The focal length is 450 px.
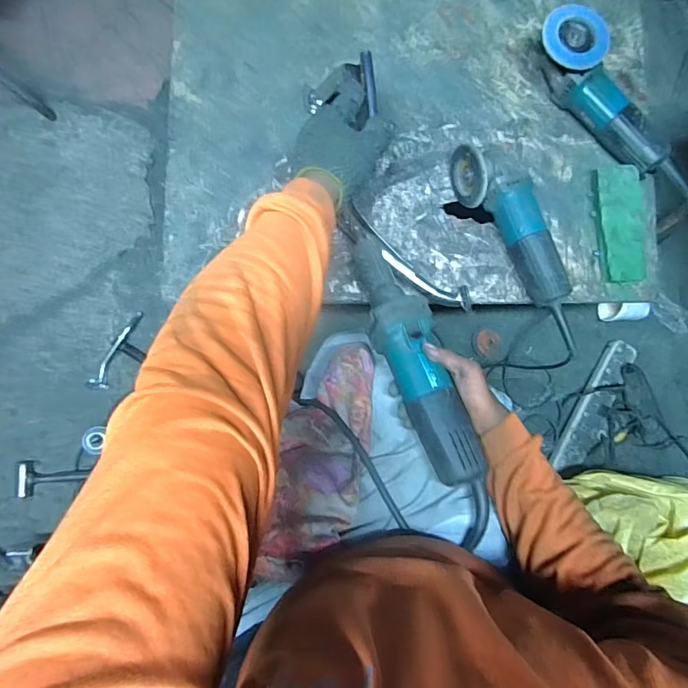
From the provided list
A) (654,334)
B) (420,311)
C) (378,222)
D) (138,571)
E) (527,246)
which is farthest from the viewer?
(654,334)

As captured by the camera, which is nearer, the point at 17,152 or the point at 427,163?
the point at 427,163

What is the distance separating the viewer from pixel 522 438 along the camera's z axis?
47.9 centimetres

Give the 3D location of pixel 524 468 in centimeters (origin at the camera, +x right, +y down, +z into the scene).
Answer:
(20.0, 13.6, 47.0)

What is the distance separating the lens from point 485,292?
0.68 meters

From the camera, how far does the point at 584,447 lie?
0.96 meters

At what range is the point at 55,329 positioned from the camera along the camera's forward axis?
1115 mm

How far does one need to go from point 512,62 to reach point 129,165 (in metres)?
0.88

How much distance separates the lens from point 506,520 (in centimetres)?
47.8

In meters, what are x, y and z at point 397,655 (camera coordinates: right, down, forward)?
(0.036, 0.193, 0.274)

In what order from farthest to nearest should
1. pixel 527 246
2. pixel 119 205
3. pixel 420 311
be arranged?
pixel 119 205 → pixel 527 246 → pixel 420 311

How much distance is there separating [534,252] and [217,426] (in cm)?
52.8

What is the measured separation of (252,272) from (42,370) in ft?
3.23

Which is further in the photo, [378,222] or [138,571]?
[378,222]

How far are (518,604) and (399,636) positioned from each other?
10.0 cm

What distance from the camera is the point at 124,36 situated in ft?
3.74

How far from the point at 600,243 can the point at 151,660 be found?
723mm

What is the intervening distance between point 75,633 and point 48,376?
107.4 centimetres

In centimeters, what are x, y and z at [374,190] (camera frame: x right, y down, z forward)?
(5.5, -23.9, 70.2)

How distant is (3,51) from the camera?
114.1cm

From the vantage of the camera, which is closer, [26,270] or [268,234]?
[268,234]

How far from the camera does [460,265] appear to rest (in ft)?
2.25

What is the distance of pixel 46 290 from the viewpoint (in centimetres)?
111.0
